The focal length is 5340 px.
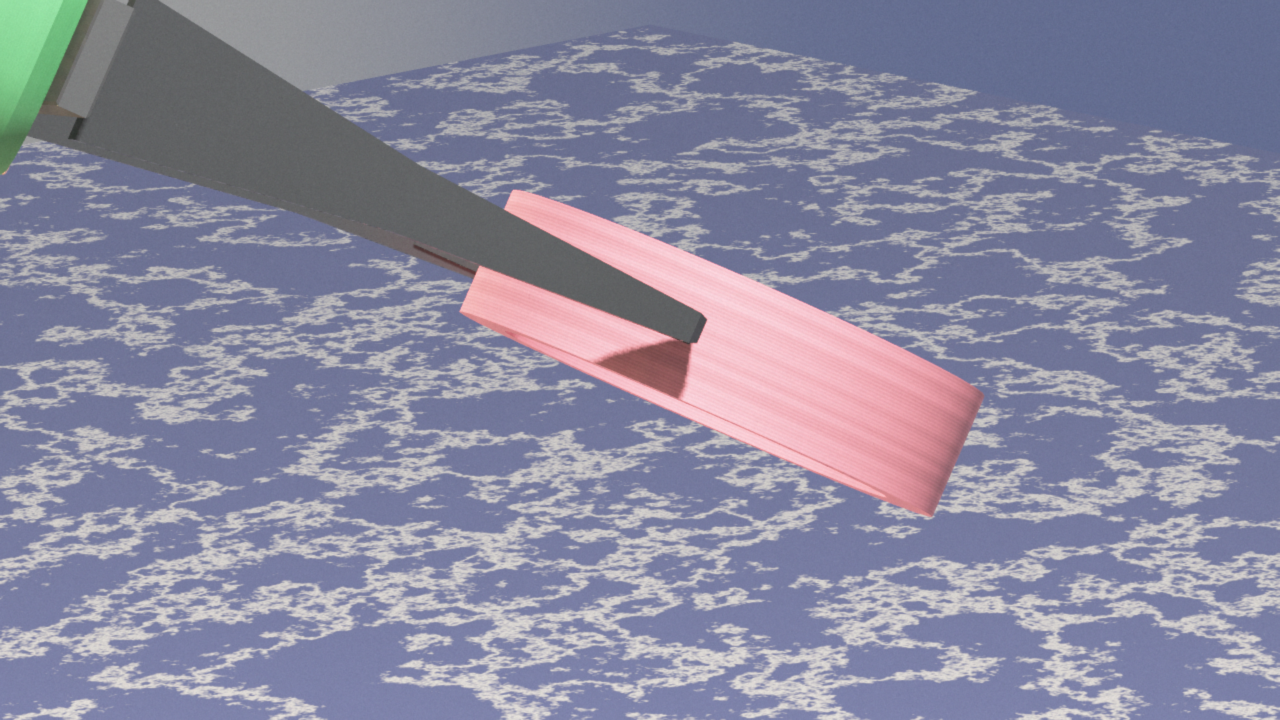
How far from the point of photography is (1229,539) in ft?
14.98

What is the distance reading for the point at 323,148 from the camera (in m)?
0.90

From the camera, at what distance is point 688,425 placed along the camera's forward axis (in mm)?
4995

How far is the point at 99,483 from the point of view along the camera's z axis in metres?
4.89

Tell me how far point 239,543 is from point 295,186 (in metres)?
3.80

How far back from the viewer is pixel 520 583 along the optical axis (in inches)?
178.32

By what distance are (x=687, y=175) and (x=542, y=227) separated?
508.1cm

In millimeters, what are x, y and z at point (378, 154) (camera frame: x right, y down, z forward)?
(-44, -35, 902)

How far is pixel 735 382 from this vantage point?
3.042ft

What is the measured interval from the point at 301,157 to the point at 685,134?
17.531 feet

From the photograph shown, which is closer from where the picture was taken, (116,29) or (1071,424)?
(116,29)

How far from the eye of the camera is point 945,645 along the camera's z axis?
4.31m

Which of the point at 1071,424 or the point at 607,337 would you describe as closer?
the point at 607,337

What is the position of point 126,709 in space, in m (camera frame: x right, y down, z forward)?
(-0.408, 0.278, 4.244)

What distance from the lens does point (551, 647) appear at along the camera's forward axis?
435.3cm

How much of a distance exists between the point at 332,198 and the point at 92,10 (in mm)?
52

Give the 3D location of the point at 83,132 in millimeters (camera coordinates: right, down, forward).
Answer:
(-93, -38, 889)

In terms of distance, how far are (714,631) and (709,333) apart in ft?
11.34

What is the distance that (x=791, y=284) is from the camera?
5509mm

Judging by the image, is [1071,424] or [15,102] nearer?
[15,102]

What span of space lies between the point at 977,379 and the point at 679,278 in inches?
165.15
